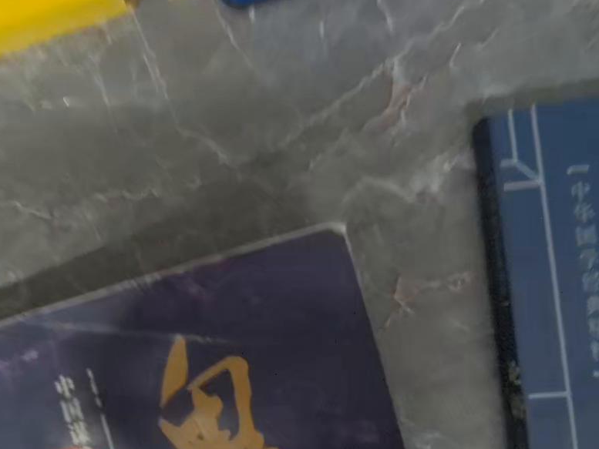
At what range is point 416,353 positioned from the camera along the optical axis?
14.5cm

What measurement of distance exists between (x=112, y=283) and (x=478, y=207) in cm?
10.4

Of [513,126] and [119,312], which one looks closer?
[119,312]

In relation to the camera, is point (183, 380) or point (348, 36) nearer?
point (183, 380)

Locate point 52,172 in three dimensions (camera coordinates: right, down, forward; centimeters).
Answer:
(-7.5, -1.5, 14.7)

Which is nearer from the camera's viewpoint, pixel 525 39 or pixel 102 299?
pixel 102 299

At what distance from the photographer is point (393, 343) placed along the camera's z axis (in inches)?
5.73

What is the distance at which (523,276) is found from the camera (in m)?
0.139

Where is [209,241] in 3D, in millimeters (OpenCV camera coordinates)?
(-27, 5, 147)

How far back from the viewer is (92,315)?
0.123 metres

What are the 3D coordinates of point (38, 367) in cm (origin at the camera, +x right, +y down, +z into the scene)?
(-6.7, 3.4, 12.1)

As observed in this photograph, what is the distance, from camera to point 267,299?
12.4 cm

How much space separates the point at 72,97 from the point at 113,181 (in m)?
0.028

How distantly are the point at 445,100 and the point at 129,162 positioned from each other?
91mm

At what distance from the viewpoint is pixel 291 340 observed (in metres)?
0.123

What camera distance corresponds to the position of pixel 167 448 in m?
0.119

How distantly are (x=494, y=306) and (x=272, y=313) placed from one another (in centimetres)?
6.3

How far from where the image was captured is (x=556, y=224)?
14.0cm

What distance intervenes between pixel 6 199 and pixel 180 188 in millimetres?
54

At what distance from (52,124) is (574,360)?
152mm

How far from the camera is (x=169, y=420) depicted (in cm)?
12.0
